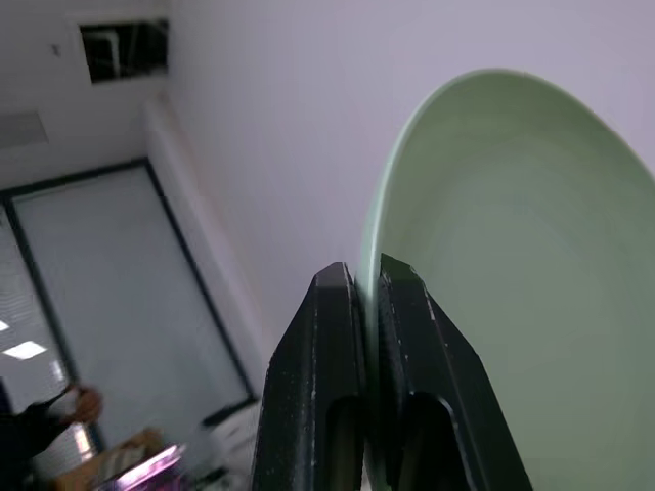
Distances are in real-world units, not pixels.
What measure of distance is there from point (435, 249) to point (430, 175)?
0.023m

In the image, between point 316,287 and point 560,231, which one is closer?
point 316,287

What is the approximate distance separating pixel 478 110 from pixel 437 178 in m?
0.029

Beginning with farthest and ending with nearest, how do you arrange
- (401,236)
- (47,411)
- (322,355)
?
(47,411) → (401,236) → (322,355)

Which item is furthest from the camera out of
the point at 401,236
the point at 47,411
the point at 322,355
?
the point at 47,411

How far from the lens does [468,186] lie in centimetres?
13.6

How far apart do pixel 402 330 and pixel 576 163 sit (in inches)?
5.31

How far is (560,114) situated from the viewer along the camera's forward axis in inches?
5.99

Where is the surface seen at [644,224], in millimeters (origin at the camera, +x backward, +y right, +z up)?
(-160, 130, 8)

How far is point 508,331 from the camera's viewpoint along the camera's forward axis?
13.2 cm

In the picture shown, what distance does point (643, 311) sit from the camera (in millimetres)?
153

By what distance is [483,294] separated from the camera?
5.15 inches

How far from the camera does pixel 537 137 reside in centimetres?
15.1

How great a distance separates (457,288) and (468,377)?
6.8 cm

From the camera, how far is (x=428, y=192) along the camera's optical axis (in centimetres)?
12.6

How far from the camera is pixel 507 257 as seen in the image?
138 mm

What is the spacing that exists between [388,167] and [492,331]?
2.81 inches

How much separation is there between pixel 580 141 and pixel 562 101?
0.019m

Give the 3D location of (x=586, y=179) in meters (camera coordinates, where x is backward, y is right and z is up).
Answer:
(-0.161, 0.108, 0.026)

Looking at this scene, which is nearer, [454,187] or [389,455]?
[389,455]

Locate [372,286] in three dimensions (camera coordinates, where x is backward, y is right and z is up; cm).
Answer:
(-8.0, 1.0, -0.8)

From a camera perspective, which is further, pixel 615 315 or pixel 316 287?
pixel 615 315

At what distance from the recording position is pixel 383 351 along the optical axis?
72 millimetres
